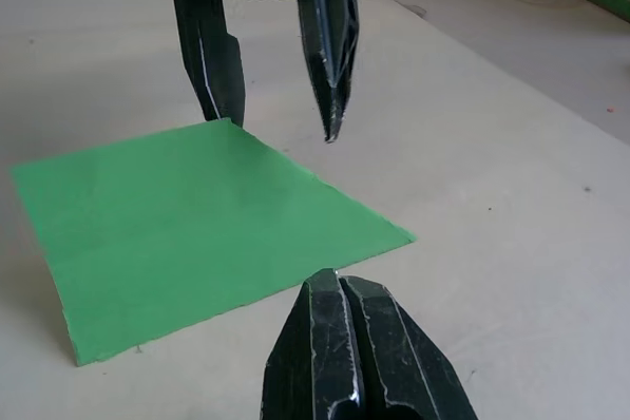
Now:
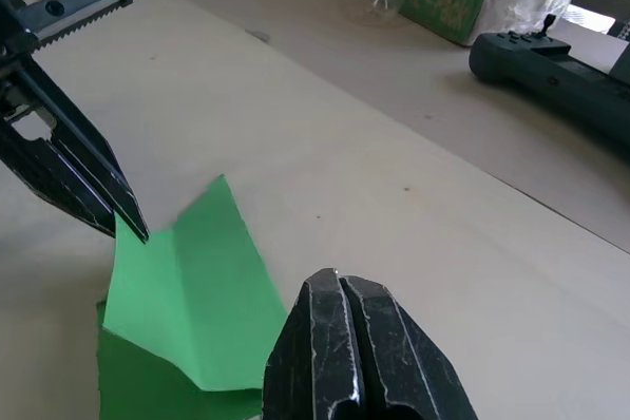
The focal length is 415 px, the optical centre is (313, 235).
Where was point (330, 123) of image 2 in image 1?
[497, 108]
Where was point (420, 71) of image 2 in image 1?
[598, 57]
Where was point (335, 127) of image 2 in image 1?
[501, 112]
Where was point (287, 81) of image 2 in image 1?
[448, 59]
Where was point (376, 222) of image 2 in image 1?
[552, 222]
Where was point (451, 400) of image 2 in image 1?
on the gripper
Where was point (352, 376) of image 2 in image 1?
on the gripper
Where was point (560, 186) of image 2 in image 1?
out of view
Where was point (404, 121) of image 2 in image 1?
[581, 113]
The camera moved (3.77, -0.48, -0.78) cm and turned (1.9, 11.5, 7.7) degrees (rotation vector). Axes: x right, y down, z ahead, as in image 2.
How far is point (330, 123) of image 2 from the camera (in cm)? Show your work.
In image 1: (497, 108)
Lens distortion: small
Without the rotation = (497, 108) rotated by (-1.9, -11.5, -7.7) degrees = (387, 114)
Disparity in x = 387 - 330 = 57 px
Pixels from centre = 387 - 313 = 74 px
Depth = (focal length · move right - pixels from centre · move ahead) / disparity = (415 · 3.77 - 74 · (-0.78)) / 57 = (1564.55 - (-57.72)) / 57 = 1622.27 / 57 = 28.5 cm
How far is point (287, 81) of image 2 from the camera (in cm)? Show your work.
In image 1: (448, 59)
Lens distortion: small
Without the rotation = (448, 59) rotated by (-1.9, -11.5, -7.7) degrees = (337, 71)
Disparity in x = 337 - 287 = 50 px
Pixels from centre = 337 - 313 = 24 px
Depth = (focal length · move right - pixels from centre · move ahead) / disparity = (415 · 3.77 - 24 · (-0.78)) / 50 = (1564.55 - (-18.72)) / 50 = 1583.27 / 50 = 31.7 cm
